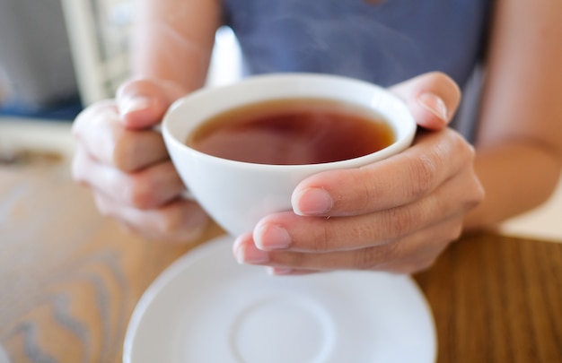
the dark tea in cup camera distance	302 millimetres
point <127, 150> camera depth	278 millimetres
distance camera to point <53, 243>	337 millimetres
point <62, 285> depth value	306 millimetres
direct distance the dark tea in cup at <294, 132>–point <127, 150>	74 millimetres
